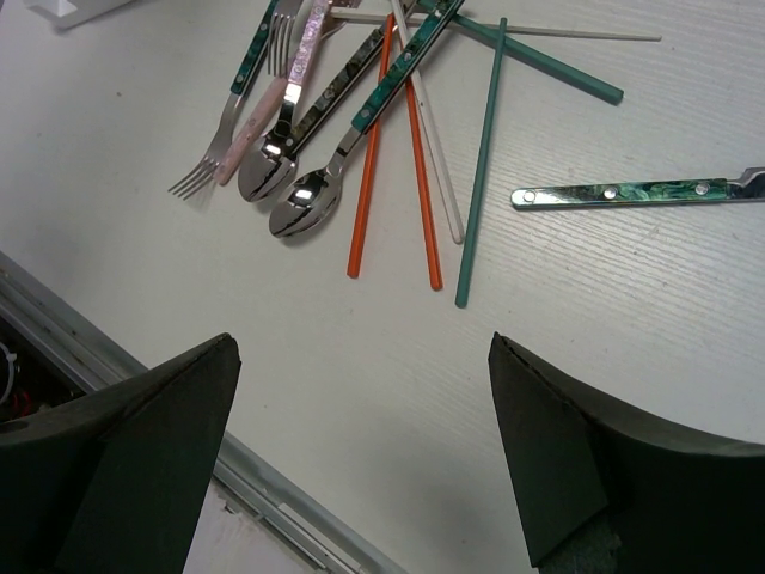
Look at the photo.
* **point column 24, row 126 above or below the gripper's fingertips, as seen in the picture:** above
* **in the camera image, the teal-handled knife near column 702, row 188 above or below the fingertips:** above
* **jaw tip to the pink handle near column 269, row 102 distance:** 292 mm
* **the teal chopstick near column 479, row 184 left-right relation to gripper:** right
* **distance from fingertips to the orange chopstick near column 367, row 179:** 209 mm
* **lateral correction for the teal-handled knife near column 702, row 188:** right
